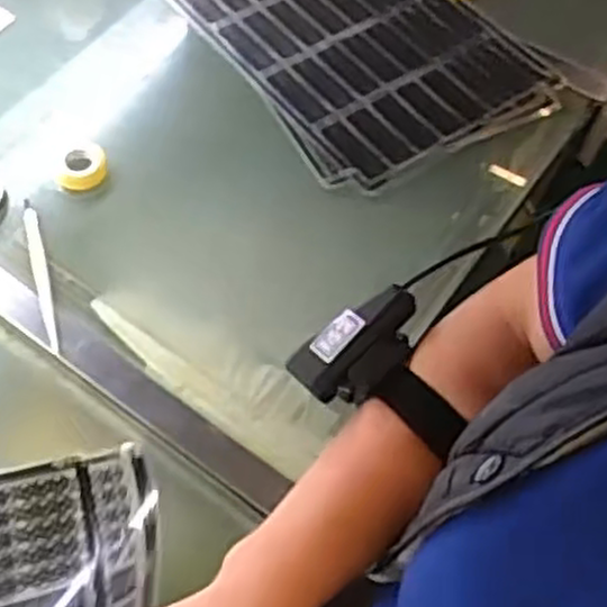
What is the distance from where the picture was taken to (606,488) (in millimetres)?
243

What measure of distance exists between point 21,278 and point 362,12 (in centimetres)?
45.1

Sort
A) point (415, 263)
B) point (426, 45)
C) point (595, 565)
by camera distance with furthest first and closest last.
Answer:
1. point (426, 45)
2. point (415, 263)
3. point (595, 565)

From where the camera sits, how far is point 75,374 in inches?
23.88

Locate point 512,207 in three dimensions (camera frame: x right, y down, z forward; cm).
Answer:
(17.7, -8.4, 75.0)

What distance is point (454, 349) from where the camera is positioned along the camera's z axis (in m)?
0.416

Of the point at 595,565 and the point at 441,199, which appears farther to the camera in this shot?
the point at 441,199

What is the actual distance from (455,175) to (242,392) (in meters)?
0.287

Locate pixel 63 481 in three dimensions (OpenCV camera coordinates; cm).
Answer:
(-16.3, 12.0, 56.5)

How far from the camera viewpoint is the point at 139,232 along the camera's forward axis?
0.681m

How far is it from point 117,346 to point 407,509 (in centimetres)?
29.9

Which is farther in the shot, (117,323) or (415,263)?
(415,263)

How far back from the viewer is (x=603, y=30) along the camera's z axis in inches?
39.52

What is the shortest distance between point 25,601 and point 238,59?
52.2 centimetres

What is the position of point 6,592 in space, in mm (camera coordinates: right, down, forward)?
(-187, 181, 525)

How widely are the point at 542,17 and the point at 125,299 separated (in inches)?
23.42

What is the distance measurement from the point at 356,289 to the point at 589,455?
435mm

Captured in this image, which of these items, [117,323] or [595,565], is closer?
[595,565]

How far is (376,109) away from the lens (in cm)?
78.4

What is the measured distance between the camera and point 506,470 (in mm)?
275

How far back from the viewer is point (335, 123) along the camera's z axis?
771mm

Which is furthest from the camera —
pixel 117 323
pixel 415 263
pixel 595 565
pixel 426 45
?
pixel 426 45

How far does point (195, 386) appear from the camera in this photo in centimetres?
62.1
